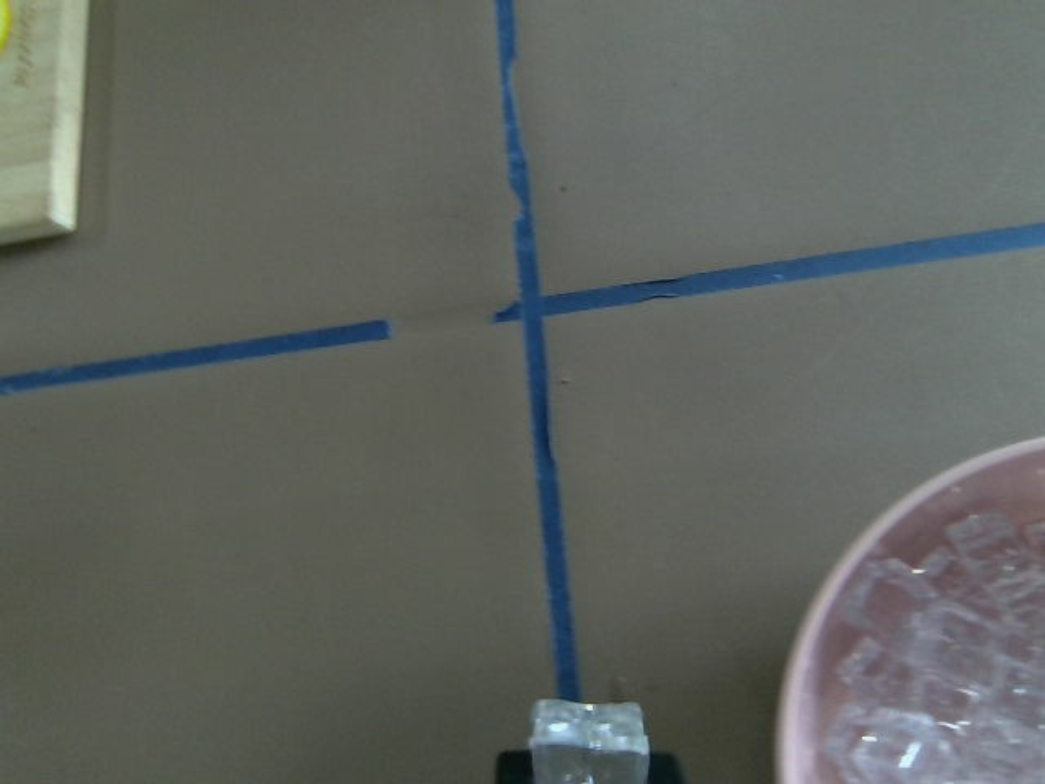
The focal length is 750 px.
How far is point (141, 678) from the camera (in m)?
0.368
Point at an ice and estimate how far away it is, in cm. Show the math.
Location: (582, 742)
Edges: (531, 741), (647, 741)
Span in pixels = 647 - 531 = 116 px
Physical span ≈ 2.3 cm
Depth = focal length × physical span / span in pixels = 750 × 2.3 / 116 = 14.9 cm
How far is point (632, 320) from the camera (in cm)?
35.1
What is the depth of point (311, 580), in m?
0.360
